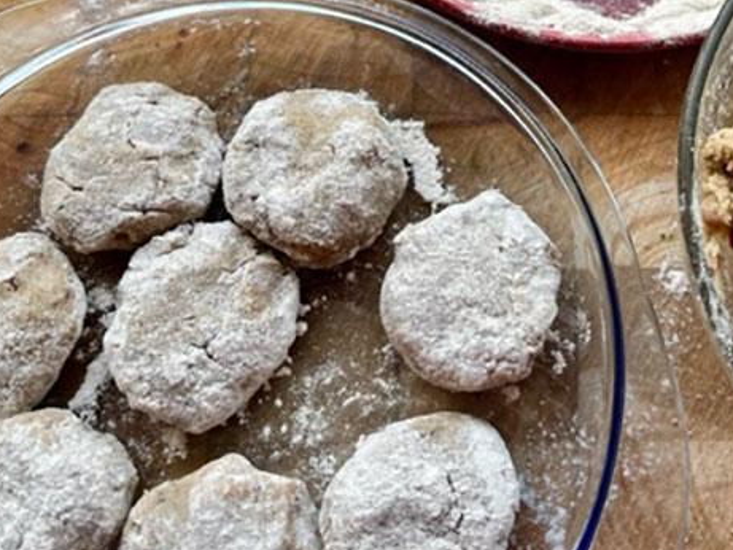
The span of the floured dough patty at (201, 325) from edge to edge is 62 mm.
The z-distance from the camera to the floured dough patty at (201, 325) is 538 mm.
